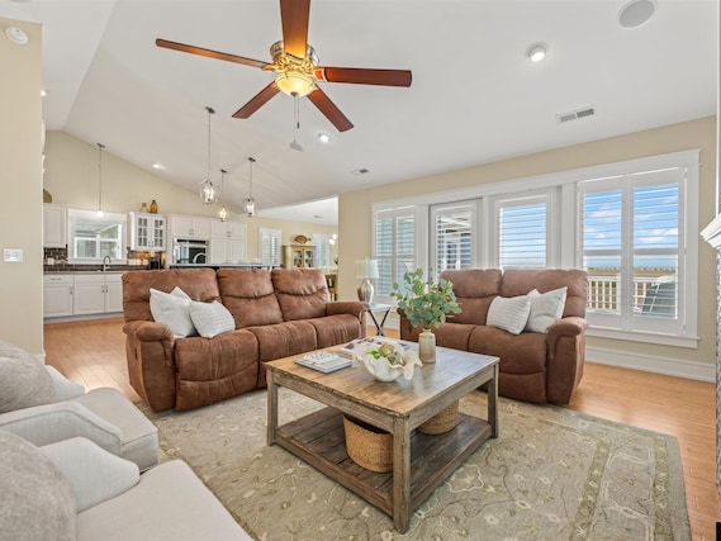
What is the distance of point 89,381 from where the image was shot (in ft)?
10.3

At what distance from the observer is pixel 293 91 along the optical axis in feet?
7.63

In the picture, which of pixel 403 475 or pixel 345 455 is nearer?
pixel 403 475

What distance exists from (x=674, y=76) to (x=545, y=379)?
2.75 m

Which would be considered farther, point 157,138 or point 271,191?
point 271,191

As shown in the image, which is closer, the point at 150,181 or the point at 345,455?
the point at 345,455

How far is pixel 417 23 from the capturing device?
271 cm

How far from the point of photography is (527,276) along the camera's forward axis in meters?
3.26

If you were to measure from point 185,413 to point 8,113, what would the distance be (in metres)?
3.10

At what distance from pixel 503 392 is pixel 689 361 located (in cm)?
211

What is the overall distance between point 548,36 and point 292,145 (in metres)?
3.06

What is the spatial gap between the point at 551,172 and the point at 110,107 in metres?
6.59

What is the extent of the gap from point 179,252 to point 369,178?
5011 millimetres

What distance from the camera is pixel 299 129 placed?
15.3 ft

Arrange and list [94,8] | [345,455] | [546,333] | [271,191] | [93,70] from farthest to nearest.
1. [271,191]
2. [93,70]
3. [94,8]
4. [546,333]
5. [345,455]

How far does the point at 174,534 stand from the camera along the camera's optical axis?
31.6 inches

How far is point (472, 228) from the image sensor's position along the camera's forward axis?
4748 mm

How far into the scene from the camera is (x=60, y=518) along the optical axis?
655 millimetres

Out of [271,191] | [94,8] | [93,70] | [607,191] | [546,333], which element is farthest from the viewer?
[271,191]

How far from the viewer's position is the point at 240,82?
13.0 ft

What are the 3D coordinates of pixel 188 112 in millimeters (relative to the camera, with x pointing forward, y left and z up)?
(5010, 2495, 2308)

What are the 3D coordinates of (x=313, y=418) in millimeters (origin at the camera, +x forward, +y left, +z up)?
(2153, 292, -944)

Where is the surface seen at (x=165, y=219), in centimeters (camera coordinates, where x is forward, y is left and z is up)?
(778, 438, 114)
